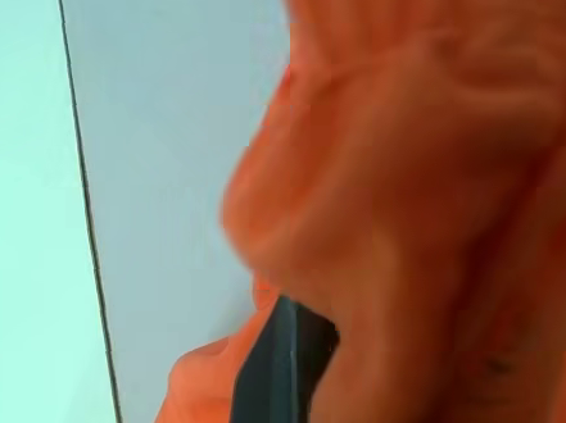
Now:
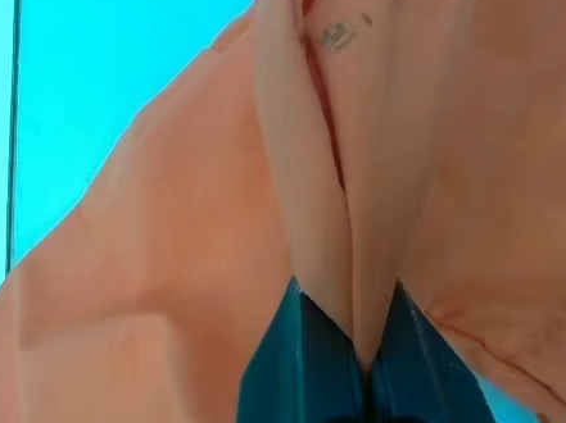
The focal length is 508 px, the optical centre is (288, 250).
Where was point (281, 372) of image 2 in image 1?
on the gripper
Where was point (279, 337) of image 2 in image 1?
on the gripper
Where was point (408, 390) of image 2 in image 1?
on the gripper
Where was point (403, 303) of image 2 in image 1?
on the gripper
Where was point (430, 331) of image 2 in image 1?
on the gripper
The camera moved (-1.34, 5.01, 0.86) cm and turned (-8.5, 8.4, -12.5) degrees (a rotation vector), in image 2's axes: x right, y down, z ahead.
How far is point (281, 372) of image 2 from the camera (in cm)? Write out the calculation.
Same point in image 1: it moves with the camera, so can't triangulate
Estimated depth ≈ 6.5 cm
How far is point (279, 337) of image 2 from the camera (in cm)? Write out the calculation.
Same point in image 1: it moves with the camera, so can't triangulate
Estimated depth ≈ 6.9 cm
